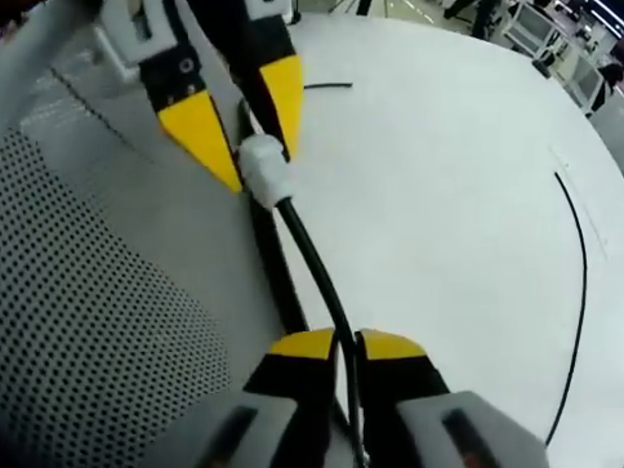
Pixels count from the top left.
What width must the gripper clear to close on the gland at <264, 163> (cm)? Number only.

1.9

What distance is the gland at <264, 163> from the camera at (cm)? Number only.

9.9

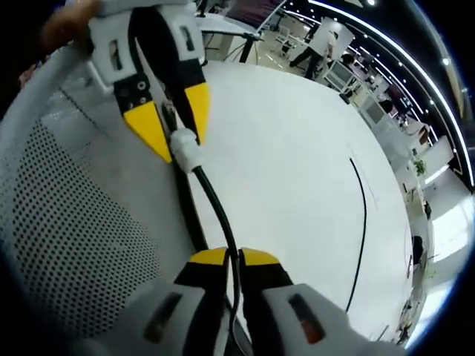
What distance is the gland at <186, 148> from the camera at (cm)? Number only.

9.6

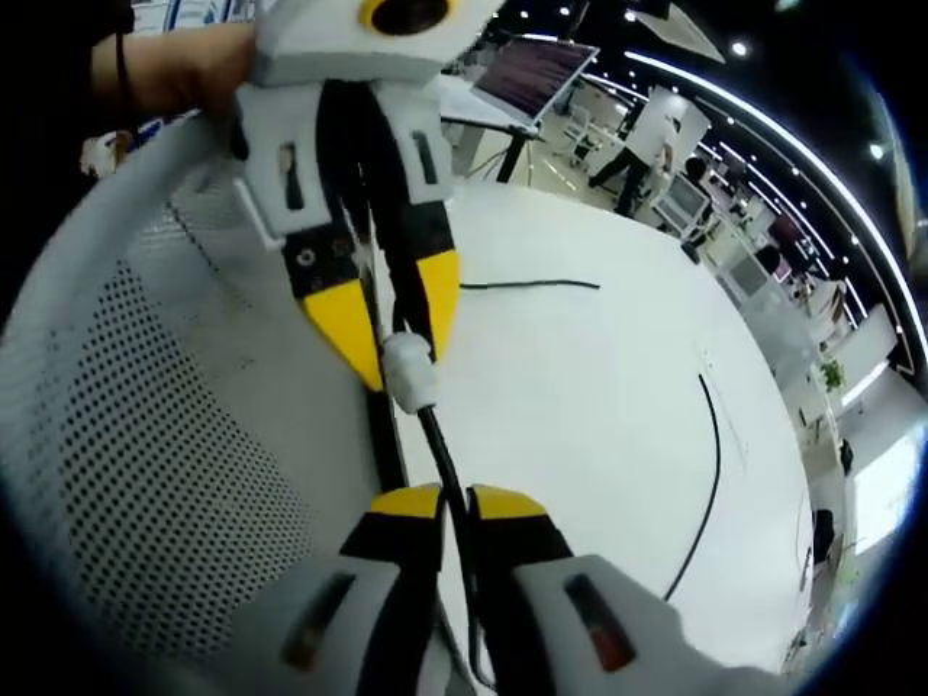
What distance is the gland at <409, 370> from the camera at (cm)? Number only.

10.9

